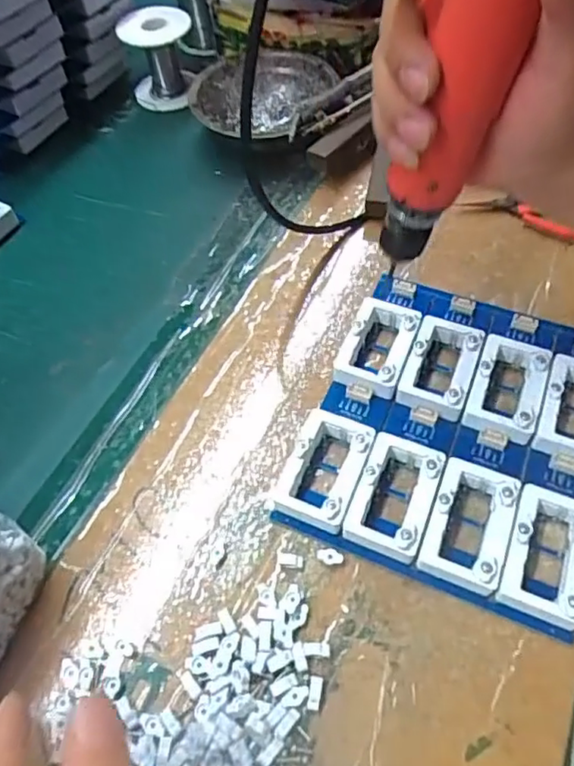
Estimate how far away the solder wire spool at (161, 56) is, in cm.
54.6
